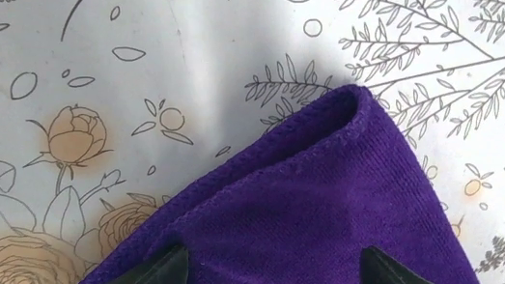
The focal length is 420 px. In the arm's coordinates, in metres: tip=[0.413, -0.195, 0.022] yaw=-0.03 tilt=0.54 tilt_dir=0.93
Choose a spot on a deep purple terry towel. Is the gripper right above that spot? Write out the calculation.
Deep purple terry towel: pixel (322, 194)
Spot straight below the gripper: (265, 241)
Error right in the image ≈ 0.020 m
Error up in the image ≈ 0.018 m
Image right, in the arm's axes = (cos(yaw), sin(yaw)) = (cos(-0.03), sin(-0.03)) = (1.000, -0.030)
Image up, in the arm's axes = (-sin(yaw), cos(yaw)) = (0.030, 1.000)
Move = error right × image right + error up × image up = 0.020 × (1.000, -0.030) + 0.018 × (0.030, 1.000) = (0.021, 0.017) m
Target = tip + move = (0.413, -0.195) + (0.021, 0.017) = (0.434, -0.178) m
Distance to move = √(0.021² + 0.017²) = 0.027 m
Lined up (within 0.02 m)? 0.027 ≥ 0.02, so no
